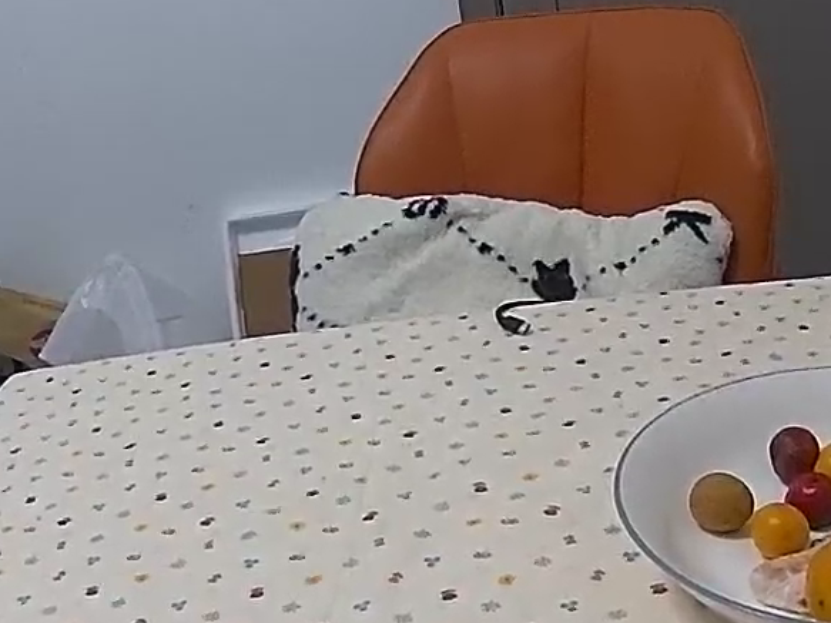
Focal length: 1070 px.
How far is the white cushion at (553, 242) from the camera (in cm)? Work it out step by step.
Physical size ≈ 44.2 cm
Edges: (293, 266), (732, 227)
Size in the image = √((732 - 293)² + (266 - 227)²) = 441 px
Distance from the camera = focal length · physical size / size in the image = 1070 · 44.2 / 441 = 107.2 cm
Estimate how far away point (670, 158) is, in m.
1.027
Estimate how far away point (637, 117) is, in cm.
104.1
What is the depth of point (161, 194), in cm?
184.6
